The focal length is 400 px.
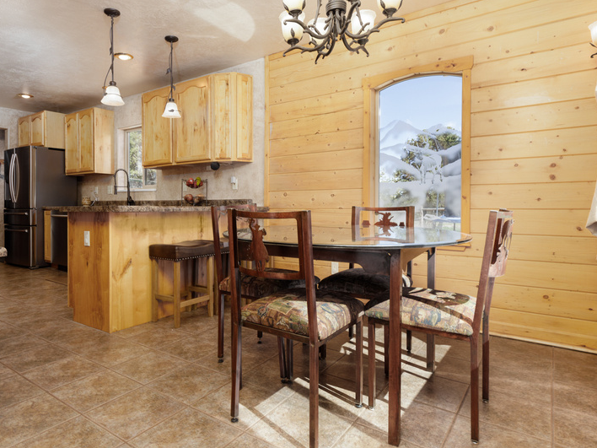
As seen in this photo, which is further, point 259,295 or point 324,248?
point 259,295

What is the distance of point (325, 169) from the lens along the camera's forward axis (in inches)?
147

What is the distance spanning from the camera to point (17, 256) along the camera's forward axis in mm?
5407

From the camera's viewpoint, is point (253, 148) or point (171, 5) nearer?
point (171, 5)

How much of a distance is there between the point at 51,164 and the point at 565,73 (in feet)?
19.7

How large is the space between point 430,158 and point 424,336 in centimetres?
137

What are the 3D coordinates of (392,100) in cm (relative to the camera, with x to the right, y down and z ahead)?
(78, -105, 348)

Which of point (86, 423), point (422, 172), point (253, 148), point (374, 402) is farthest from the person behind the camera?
point (253, 148)

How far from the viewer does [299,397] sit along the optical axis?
1.98m

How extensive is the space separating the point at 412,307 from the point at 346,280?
1.90ft

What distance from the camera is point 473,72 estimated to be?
3.07 m

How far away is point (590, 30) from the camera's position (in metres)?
2.56

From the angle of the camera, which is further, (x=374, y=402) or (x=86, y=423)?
(x=374, y=402)

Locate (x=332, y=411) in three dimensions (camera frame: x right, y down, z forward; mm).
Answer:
(142, 835, 1878)

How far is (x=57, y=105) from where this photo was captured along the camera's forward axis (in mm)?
5773

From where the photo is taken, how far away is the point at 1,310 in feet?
10.5

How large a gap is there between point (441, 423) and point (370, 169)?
6.98 feet

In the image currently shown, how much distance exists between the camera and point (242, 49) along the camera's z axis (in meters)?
3.91

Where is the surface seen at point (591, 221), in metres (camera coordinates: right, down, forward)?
(1.51, -0.02, 2.30)

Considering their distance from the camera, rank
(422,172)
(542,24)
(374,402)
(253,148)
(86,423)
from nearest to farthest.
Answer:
(86,423) < (374,402) < (542,24) < (422,172) < (253,148)

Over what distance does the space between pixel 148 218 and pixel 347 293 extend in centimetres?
173

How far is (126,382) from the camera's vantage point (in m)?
2.02

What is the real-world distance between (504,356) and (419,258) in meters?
0.94
